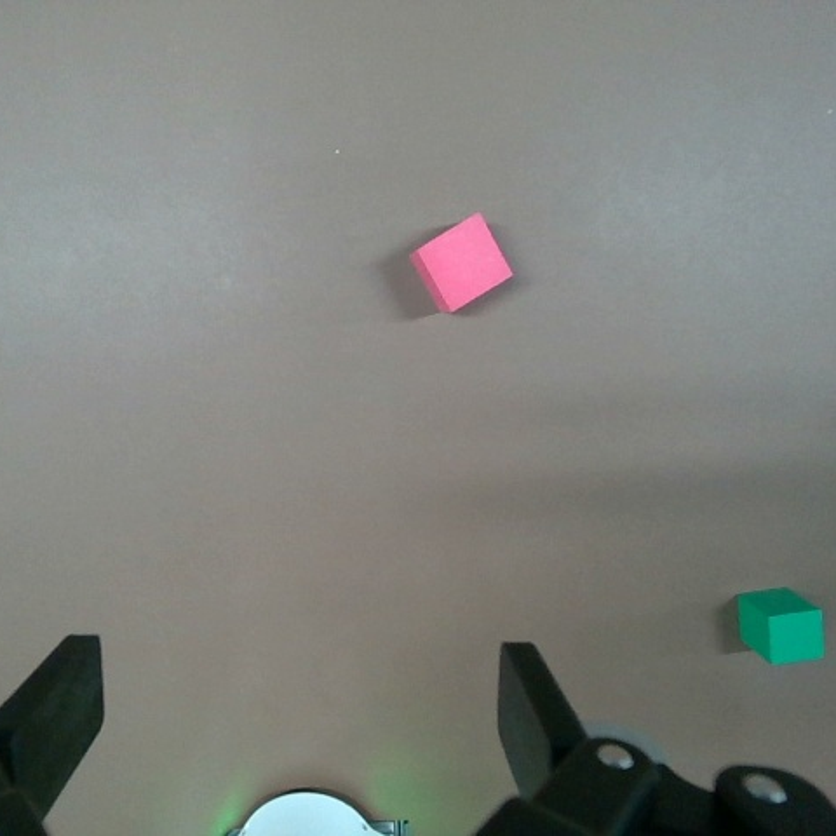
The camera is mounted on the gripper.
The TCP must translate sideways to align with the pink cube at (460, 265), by 10.6 cm to the right.
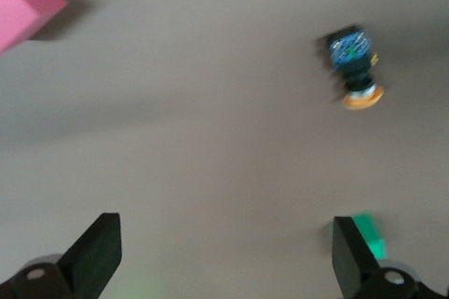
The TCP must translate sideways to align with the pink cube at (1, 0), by 18.3 cm to the left.
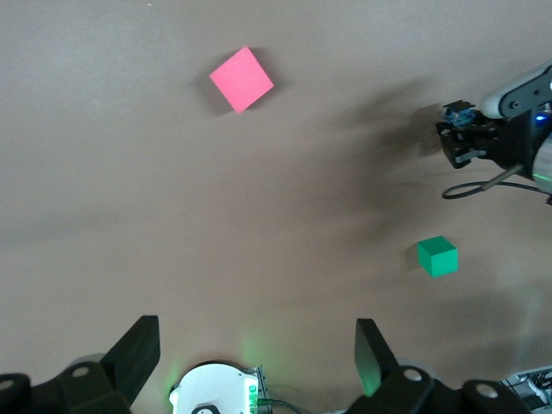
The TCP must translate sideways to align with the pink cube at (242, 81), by 3.6 cm to the left.
